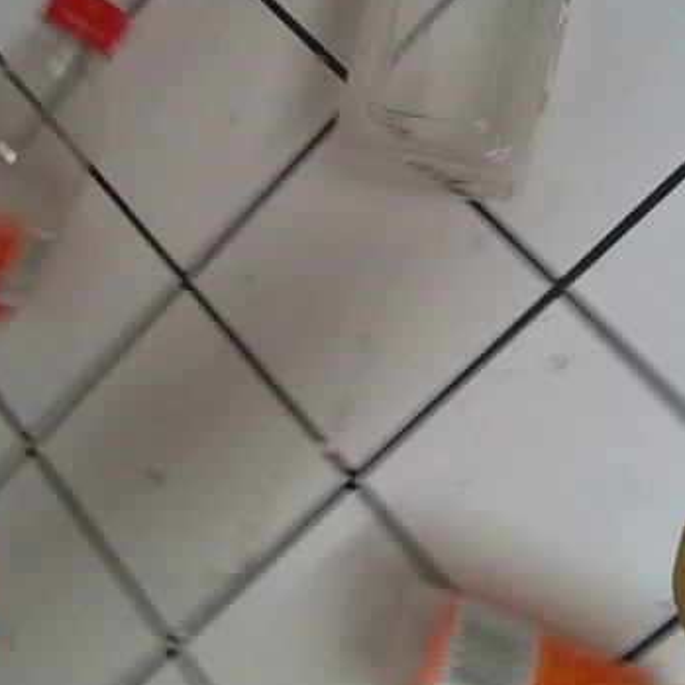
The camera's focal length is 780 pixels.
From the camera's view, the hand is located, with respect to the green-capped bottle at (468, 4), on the left.
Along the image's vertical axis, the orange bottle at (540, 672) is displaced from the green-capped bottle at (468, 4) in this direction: down.
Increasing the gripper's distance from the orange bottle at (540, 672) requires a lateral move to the left.
